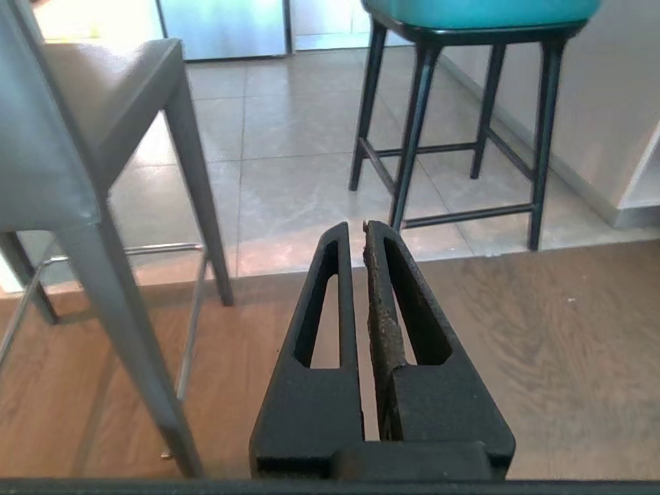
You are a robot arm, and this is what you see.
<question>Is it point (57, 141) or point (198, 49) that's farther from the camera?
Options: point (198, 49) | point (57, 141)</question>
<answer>point (198, 49)</answer>
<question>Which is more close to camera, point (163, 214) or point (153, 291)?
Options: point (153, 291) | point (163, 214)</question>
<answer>point (153, 291)</answer>
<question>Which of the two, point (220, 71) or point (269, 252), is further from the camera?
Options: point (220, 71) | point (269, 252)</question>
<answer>point (220, 71)</answer>
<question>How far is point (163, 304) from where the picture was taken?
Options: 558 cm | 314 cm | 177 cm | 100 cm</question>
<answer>100 cm</answer>
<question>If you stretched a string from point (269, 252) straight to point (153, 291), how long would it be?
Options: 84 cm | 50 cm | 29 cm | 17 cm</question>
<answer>29 cm</answer>
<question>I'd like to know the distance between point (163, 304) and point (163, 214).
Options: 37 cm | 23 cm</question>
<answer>37 cm</answer>
